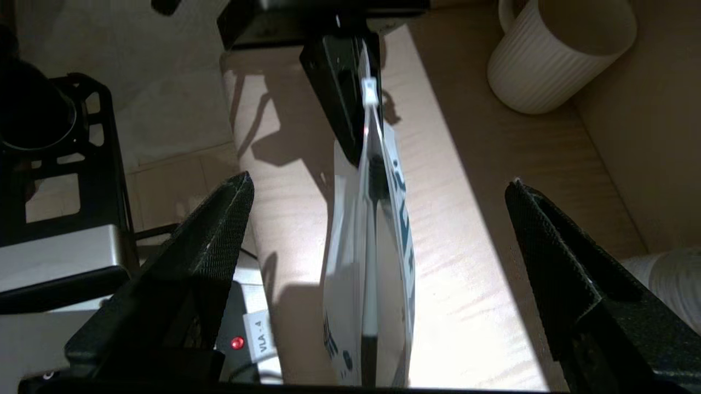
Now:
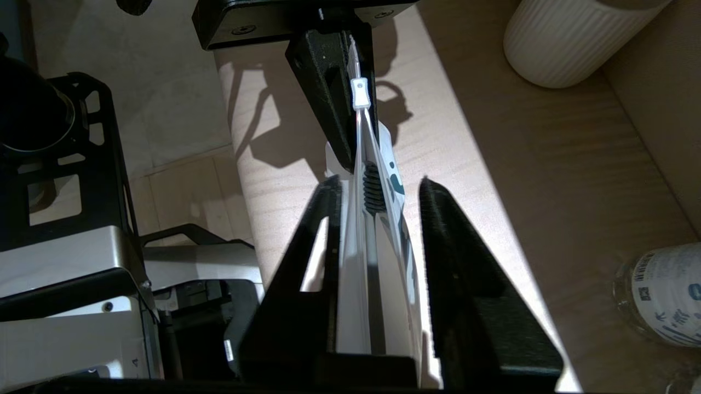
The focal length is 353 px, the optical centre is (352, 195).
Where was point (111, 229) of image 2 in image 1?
[110, 227]
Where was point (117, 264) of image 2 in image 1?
[115, 262]
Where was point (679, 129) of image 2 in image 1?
[633, 156]
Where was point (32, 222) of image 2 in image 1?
[28, 219]
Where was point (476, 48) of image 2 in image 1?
[463, 74]
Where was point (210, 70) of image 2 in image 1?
[201, 72]
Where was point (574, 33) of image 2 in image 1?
[548, 70]
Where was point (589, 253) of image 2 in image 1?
hidden
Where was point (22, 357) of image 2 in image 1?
[39, 347]
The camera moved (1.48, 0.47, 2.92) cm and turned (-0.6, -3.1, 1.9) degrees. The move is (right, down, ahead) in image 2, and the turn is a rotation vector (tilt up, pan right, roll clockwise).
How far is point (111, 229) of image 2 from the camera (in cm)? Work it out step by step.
Same point in image 1: (110, 227)
Lens distortion: small
Without the rotation = (110, 227) rotated by (0.6, 3.1, -1.9) degrees = (138, 230)
Disparity in x = 138 − 111 = 27 px
Pixels from centre = 138 − 352 = -214 px
Depth = (focal length × move right − pixels from centre × move ahead) / disparity = (353 × 1.48 − (-214) × 2.92) / 27 = (522.44 − (-624.88)) / 27 = 1147.32 / 27 = 42.5 cm
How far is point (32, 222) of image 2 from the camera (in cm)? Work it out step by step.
Same point in image 1: (28, 219)
Lens distortion: small
Without the rotation = (28, 219) rotated by (0.6, 3.1, -1.9) degrees = (63, 224)
Disparity in x = 63 − 32 = 31 px
Pixels from centre = 63 − 352 = -289 px
Depth = (focal length × move right − pixels from centre × move ahead) / disparity = (353 × 1.48 − (-289) × 2.92) / 31 = (522.44 − (-843.88)) / 31 = 1366.32 / 31 = 44.1 cm
